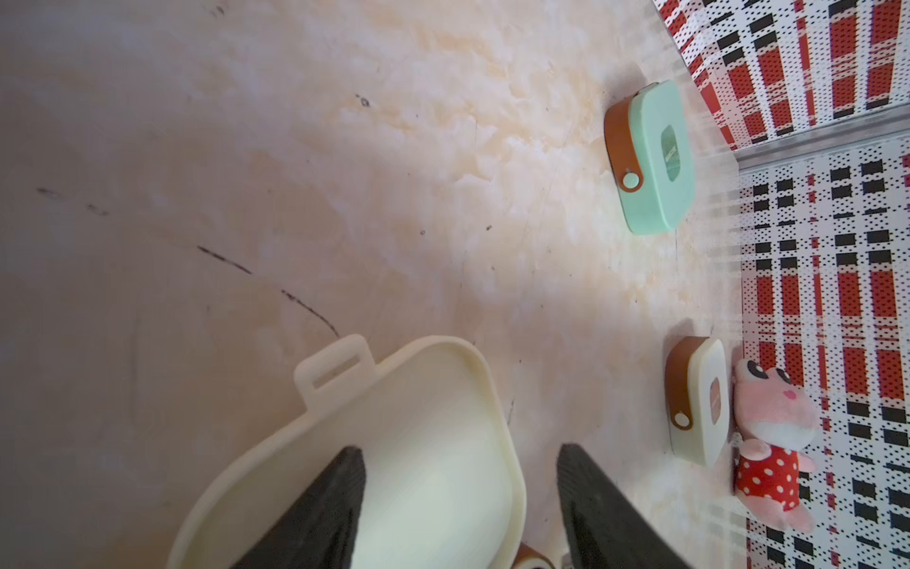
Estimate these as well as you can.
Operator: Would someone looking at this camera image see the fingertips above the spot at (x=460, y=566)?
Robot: yes
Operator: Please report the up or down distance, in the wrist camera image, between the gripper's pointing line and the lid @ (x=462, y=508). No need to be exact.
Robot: down by 5 cm
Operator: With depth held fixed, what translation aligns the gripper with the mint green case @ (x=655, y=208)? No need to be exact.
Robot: right by 15 cm, then up by 2 cm
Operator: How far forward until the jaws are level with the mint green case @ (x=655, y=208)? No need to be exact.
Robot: about 18 cm
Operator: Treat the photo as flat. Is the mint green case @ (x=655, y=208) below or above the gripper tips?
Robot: above
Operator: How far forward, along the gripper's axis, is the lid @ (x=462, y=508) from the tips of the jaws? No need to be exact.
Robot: about 2 cm
